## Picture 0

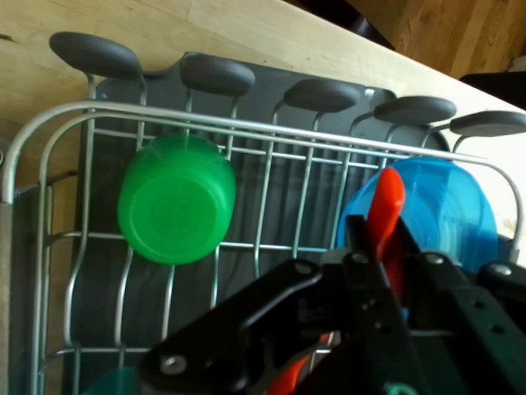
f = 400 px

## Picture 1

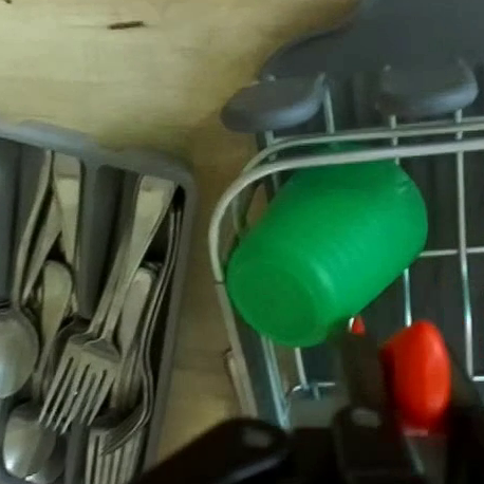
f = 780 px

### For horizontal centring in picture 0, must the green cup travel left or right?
Right.

